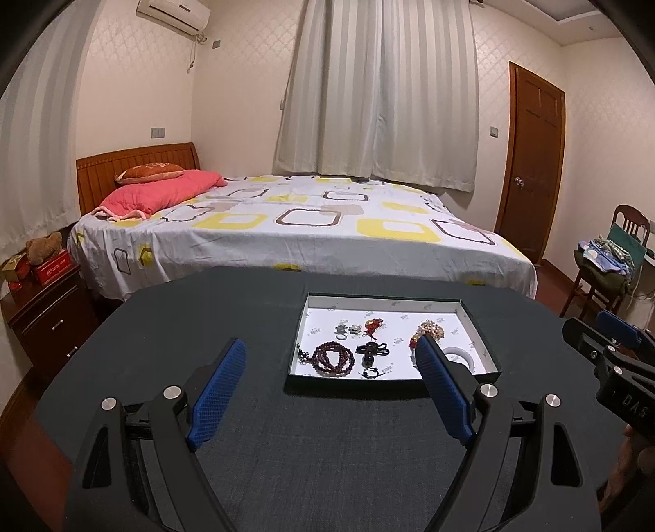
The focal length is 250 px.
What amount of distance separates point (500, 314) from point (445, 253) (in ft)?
0.788

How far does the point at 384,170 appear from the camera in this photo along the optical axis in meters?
1.835

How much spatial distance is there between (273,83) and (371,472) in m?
2.349

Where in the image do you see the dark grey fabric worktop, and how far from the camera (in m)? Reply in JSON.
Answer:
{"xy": [348, 450], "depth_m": 0.246}

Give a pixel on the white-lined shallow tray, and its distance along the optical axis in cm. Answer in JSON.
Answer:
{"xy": [477, 327], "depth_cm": 40.6}

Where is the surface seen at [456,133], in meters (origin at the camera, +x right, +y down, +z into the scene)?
(1.015, -1.133, 1.614)

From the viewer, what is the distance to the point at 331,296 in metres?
0.493

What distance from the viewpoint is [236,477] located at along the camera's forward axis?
0.198 m

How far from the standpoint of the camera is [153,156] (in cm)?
137.3

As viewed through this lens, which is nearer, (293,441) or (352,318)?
(293,441)

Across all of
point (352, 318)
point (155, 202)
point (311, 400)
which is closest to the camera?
point (311, 400)

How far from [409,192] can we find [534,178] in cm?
144.5

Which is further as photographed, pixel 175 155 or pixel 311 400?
pixel 175 155

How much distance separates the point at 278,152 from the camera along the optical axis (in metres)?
1.854

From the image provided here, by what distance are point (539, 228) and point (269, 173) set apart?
2.718 m

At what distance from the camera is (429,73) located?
1387 millimetres

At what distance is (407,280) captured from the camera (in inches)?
26.22

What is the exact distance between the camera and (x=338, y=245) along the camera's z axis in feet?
2.268

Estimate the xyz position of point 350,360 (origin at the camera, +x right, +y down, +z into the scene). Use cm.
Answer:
(3.0, 13.6, 37.6)
